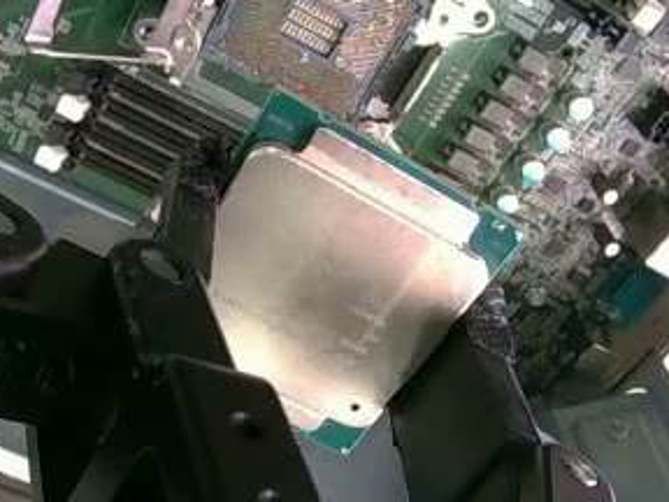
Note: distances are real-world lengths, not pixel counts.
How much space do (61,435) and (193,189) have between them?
49 millimetres

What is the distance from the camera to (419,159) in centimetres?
33.6

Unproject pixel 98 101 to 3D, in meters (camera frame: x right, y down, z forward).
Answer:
(-0.081, -0.051, 0.314)

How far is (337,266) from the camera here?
0.148 meters

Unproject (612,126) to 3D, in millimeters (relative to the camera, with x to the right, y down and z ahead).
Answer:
(96, -43, 335)

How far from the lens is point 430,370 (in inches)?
6.05

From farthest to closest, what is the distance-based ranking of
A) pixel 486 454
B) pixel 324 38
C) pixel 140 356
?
pixel 324 38, pixel 486 454, pixel 140 356

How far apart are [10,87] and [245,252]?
0.203 m

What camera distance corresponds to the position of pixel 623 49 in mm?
320

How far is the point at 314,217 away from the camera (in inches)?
5.71

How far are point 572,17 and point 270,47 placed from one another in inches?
3.91

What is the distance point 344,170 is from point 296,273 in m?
0.018

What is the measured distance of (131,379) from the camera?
9.4 cm

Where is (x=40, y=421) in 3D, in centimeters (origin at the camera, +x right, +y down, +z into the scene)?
(-3.5, 2.0, 10.7)

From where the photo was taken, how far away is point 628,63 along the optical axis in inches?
12.72

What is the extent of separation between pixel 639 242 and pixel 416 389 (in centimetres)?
20.9

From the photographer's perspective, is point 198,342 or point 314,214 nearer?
point 198,342

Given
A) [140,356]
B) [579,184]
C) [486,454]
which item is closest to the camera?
[140,356]

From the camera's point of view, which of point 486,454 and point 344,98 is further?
point 344,98

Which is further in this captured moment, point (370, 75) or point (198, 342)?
point (370, 75)

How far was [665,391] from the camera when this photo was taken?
33.0 centimetres

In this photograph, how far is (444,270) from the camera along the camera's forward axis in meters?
0.150

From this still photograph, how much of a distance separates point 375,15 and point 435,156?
56 mm
